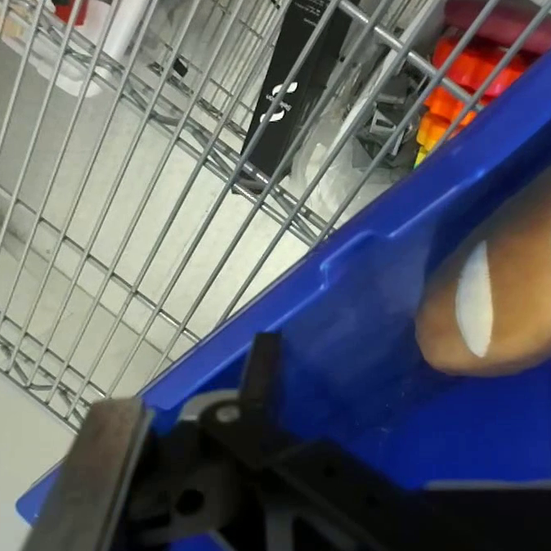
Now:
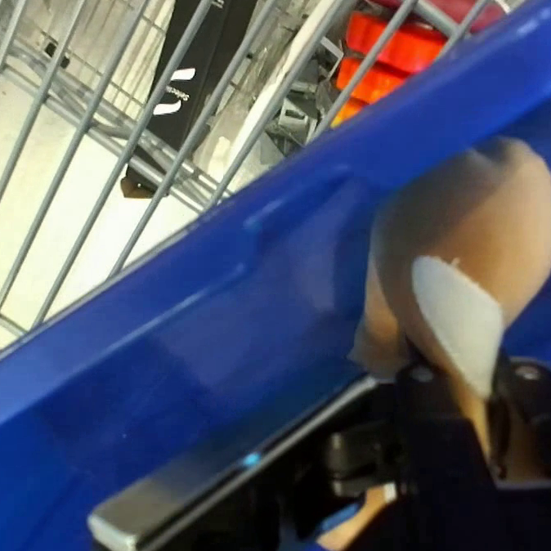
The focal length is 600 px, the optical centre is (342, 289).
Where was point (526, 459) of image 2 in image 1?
on the gripper
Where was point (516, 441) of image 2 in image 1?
on the gripper
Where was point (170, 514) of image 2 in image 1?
on the gripper
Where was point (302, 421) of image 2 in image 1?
on the gripper
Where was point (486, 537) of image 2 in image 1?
on the gripper
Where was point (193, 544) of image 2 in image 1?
on the gripper
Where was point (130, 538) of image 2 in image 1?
on the gripper
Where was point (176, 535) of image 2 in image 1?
on the gripper
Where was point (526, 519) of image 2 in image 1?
on the gripper
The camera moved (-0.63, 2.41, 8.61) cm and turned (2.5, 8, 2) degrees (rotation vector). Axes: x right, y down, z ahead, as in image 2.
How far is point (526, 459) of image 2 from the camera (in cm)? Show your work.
In image 1: it moves with the camera, so can't triangulate
Depth ≈ 11.0 cm
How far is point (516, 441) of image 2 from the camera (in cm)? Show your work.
In image 1: it moves with the camera, so can't triangulate
Depth ≈ 11.7 cm
